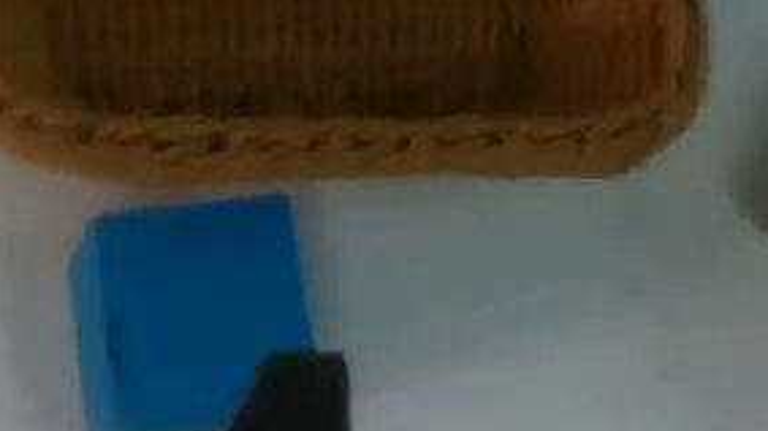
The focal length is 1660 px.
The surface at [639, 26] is 5.7 centimetres above the work surface.
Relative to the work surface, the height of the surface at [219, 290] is 4.8 centimetres.
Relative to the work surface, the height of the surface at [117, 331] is 4.7 centimetres.
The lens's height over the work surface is 43.1 centimetres.
